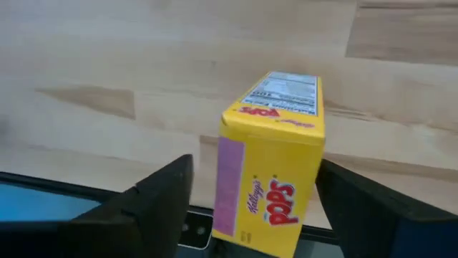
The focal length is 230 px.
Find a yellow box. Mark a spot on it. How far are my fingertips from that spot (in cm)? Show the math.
Where the fingertips would meet: at (255, 169), depth ≈ 10.9 cm
Yellow box: at (270, 143), depth ≈ 9.3 cm
Forward = object depth − fingertip depth = 9.3 − 10.9 = -1.6 cm
Right of the fingertips ≈ 0.5 cm
Down from the fingertips ≈ -1.3 cm
Total distance = √(forward² + right² + down²) = √((-1.6)² + 0.5² + (-1.3)²) = 2.1 cm
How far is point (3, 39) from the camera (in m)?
0.232
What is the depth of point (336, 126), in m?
0.209
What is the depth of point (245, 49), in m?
0.195
